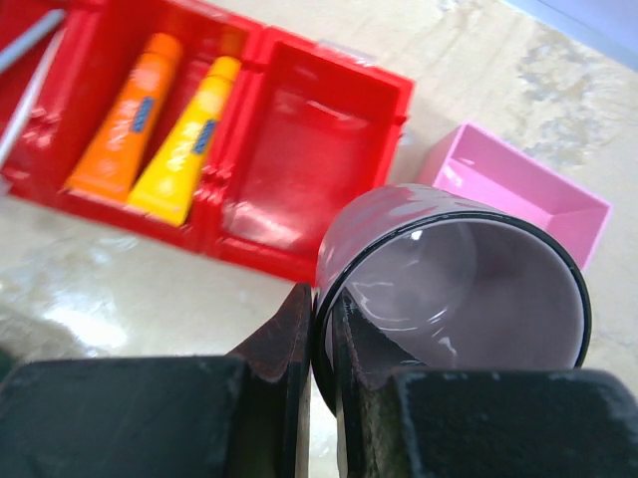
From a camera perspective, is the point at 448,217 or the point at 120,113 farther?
the point at 120,113

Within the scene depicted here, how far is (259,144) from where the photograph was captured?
0.358 meters

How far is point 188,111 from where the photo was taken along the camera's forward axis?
31.8 centimetres

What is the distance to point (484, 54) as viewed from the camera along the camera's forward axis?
0.398m

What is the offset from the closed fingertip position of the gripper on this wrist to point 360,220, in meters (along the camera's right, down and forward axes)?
(0.014, -0.027, -0.001)

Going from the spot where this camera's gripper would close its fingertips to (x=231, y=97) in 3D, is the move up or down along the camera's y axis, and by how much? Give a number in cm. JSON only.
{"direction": "up", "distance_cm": 12.5}

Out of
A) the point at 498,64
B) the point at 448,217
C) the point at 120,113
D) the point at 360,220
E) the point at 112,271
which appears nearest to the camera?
the point at 448,217

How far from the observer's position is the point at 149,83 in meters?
0.313

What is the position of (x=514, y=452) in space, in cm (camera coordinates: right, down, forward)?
(1.4, 1.6, 3.0)

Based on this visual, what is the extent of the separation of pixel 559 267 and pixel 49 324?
377mm

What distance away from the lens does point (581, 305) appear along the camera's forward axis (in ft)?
0.419

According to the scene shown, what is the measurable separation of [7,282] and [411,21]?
1.446 feet

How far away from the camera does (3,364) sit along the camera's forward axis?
307 mm

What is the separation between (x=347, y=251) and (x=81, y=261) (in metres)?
0.305

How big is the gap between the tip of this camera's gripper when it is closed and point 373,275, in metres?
0.052

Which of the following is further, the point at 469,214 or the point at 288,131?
the point at 288,131

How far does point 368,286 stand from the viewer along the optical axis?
0.632 feet

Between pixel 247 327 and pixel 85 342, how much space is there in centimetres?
13.8

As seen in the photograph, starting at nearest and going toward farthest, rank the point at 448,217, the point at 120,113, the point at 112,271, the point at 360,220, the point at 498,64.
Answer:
the point at 448,217 → the point at 360,220 → the point at 120,113 → the point at 112,271 → the point at 498,64

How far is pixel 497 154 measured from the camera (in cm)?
33.7

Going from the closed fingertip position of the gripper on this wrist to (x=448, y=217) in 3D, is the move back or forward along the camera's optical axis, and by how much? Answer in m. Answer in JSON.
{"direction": "back", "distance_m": 0.035}

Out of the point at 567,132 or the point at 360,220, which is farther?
the point at 567,132

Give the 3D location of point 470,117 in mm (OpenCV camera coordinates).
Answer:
(144, -129, 393)

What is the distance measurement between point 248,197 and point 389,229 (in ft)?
0.846

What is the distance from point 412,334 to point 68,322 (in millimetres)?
300

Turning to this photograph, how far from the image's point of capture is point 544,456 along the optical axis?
2.9cm

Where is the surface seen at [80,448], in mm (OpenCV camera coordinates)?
(-19, 16, 30)
